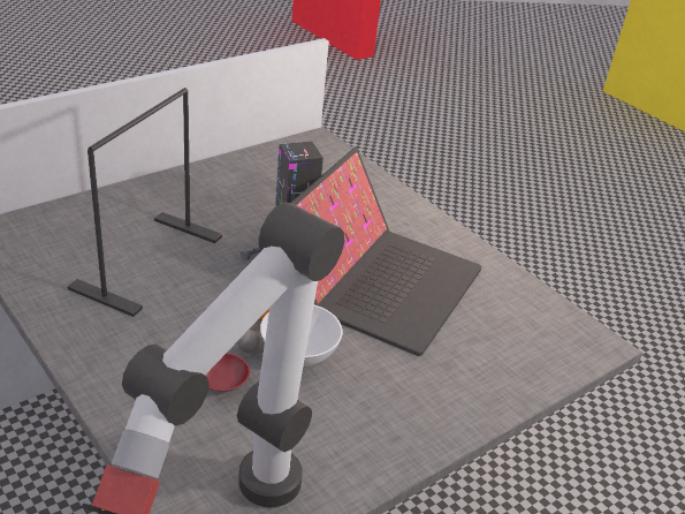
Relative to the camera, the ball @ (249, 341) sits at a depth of 5.1 feet.
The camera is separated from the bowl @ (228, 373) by 5.0 feet.
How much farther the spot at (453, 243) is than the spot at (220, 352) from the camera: 2.8 feet.
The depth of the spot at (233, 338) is 3.5 feet.
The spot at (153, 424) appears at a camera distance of 3.4 feet.
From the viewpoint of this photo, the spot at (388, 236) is 6.3 feet away.
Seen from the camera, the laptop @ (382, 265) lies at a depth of 6.0 feet.
